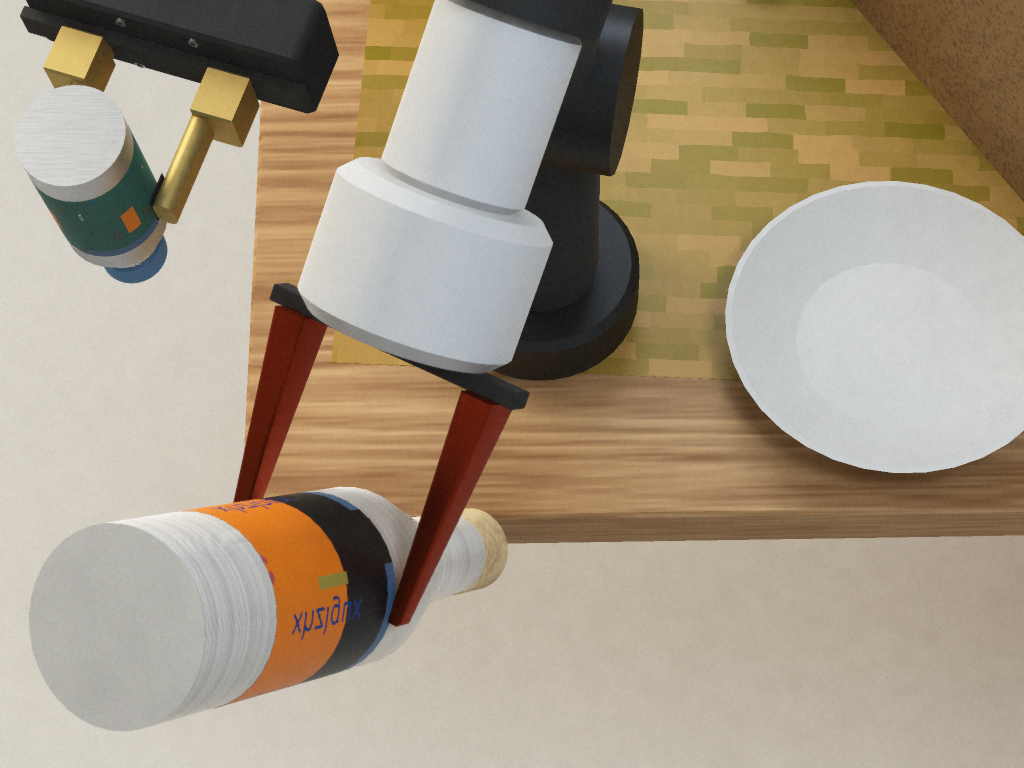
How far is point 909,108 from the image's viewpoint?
1.355 metres

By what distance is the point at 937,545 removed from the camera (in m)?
2.196

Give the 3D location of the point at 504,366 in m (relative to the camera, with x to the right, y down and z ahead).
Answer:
(-0.004, -0.009, 1.268)

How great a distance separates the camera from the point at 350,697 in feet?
7.013

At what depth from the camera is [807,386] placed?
1.268 m

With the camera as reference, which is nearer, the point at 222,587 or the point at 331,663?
the point at 222,587

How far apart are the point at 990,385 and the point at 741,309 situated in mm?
127

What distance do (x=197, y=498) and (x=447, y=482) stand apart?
4.721ft

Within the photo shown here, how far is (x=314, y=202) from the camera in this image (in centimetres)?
133.3

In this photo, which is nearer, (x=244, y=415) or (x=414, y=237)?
(x=414, y=237)

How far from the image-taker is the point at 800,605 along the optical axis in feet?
7.123

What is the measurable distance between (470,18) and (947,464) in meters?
0.510

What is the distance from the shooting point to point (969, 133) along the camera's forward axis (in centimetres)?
134.1

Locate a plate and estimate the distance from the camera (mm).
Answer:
(884, 326), 1285 mm

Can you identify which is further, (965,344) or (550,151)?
(965,344)

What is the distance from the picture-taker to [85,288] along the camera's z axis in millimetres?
2338

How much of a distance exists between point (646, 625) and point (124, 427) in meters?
0.491

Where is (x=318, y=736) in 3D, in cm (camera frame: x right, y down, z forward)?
(-15.8, 28.9, 212.1)
